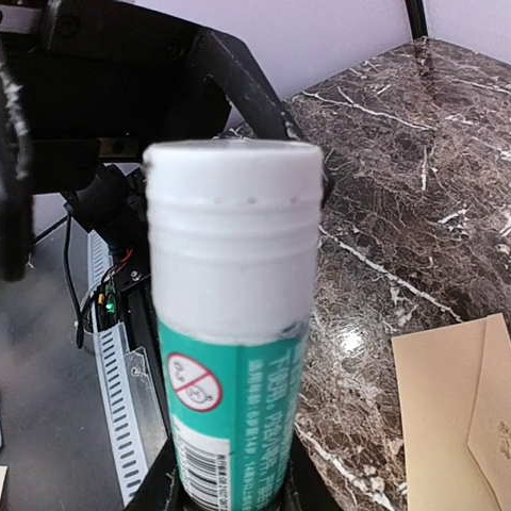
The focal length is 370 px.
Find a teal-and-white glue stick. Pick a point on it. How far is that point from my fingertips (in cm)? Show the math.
Where the fingertips would meet: pixel (232, 441), depth ≈ 9.4 cm
Teal-and-white glue stick: pixel (234, 204), depth ≈ 3.9 cm
Ahead = object depth - fingertip depth = 3.9 - 9.4 = -5.5 cm
Right of the fingertips ≈ 0.0 cm
Down from the fingertips ≈ -5.7 cm
Straight-line distance = √(ahead² + right² + down²) = √((-5.5)² + 0.0² + (-5.7)²) = 7.9 cm
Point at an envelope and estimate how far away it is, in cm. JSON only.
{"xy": [468, 442], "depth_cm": 21.6}
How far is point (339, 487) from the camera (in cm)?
24.1
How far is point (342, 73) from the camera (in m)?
0.642
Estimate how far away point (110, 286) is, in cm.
49.8
